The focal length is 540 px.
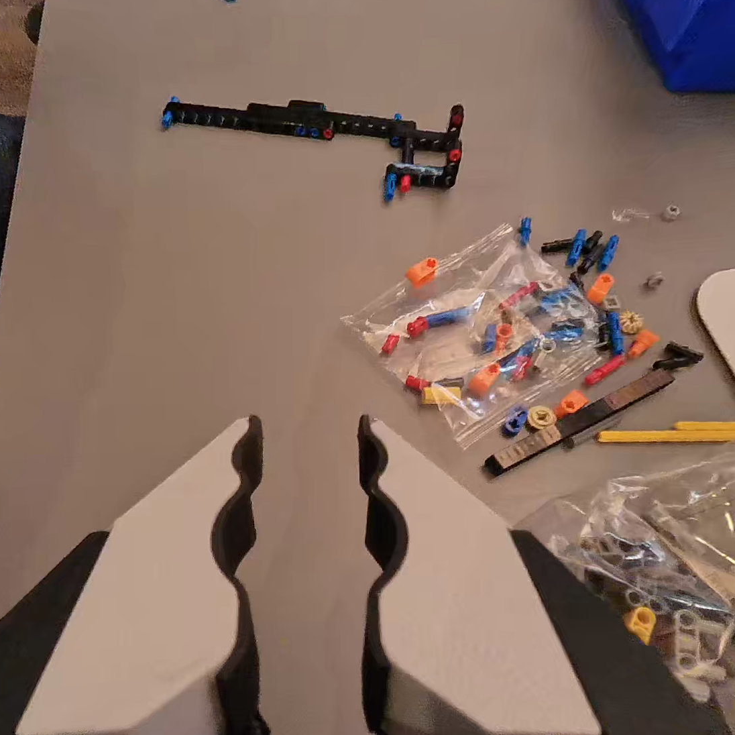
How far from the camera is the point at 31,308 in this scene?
0.849ft

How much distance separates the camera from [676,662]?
19.0cm

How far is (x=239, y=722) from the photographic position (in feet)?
0.215

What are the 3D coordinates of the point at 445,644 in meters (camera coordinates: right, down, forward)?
(0.010, 0.038, 0.069)

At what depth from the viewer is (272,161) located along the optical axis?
342 mm

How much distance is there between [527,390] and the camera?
260 millimetres

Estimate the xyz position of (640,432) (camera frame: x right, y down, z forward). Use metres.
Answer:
(0.118, 0.032, 0.252)

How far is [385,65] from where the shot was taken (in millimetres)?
411

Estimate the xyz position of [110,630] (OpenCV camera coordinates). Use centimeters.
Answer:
(-3.6, 3.6, 6.5)

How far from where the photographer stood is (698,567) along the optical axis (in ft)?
0.720

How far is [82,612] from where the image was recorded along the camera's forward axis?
6.8cm

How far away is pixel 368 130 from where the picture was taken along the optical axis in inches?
14.21
